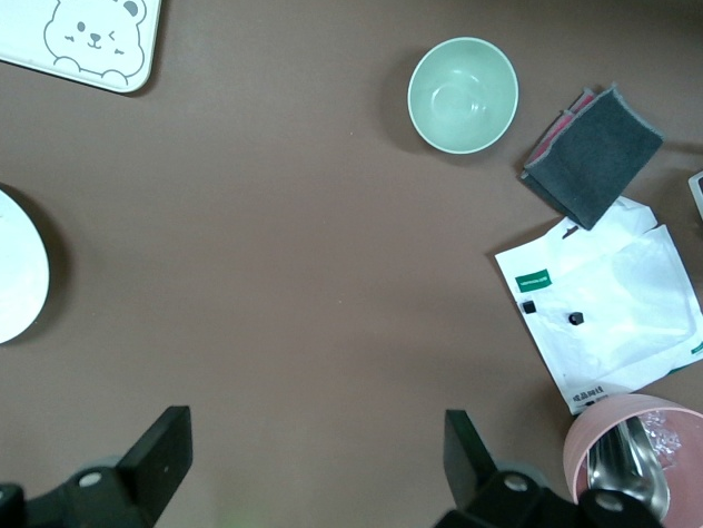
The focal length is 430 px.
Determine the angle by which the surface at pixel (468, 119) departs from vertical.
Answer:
Approximately 77°
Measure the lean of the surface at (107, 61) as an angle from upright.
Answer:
Approximately 89°
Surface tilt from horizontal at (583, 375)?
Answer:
Approximately 1°
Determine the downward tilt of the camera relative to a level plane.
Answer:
Approximately 78°
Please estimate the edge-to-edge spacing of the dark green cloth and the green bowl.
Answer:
Approximately 5.7 centimeters
